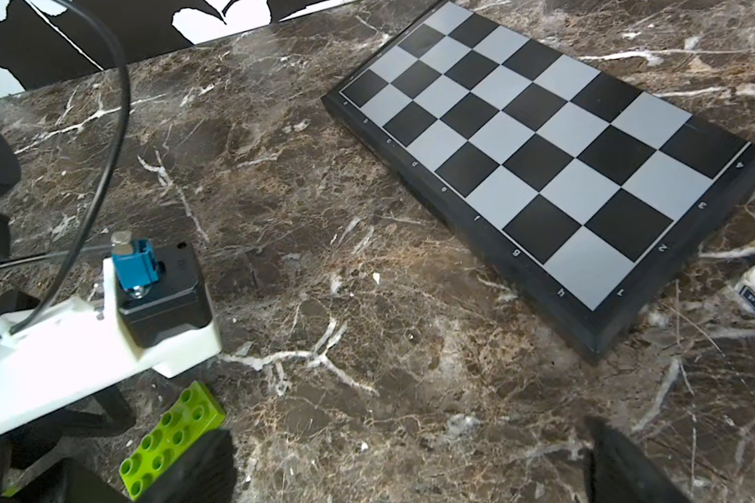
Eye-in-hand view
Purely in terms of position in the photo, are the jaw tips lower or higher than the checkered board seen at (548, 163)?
lower
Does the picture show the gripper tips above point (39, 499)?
yes
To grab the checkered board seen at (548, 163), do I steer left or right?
right
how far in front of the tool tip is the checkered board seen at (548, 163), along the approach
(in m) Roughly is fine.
0.19
